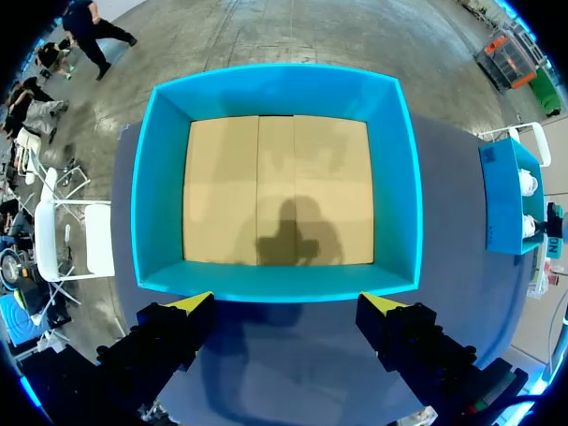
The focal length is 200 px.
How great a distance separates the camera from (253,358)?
333mm

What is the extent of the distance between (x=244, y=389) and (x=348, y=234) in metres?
0.44

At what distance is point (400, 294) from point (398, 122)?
32.8 centimetres

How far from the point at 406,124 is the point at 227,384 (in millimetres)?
620

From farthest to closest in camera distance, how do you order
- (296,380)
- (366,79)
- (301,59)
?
(301,59), (296,380), (366,79)

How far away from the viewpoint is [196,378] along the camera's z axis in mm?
330

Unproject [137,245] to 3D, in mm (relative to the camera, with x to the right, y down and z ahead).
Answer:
(-195, 41, 207)

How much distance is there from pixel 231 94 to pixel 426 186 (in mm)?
418

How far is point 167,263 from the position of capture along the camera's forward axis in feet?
0.93

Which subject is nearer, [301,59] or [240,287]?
[240,287]

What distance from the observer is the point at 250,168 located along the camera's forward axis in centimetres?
34.2

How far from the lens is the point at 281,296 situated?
20.2 cm

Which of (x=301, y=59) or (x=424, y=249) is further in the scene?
(x=301, y=59)

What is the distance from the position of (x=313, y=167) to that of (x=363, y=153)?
0.334 feet

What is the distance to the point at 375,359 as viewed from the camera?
1.076 ft

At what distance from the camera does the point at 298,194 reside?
1.115 feet

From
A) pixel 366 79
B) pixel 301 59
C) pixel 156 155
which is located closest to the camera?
pixel 366 79

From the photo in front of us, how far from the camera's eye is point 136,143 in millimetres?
352

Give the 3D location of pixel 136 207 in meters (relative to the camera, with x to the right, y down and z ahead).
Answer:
(-0.196, -0.010, 0.209)

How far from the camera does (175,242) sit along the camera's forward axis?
312mm

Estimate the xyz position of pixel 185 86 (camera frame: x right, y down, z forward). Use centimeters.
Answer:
(-15.2, -19.7, 23.3)

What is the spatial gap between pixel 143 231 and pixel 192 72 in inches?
62.37

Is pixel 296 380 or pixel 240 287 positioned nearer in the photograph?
pixel 240 287
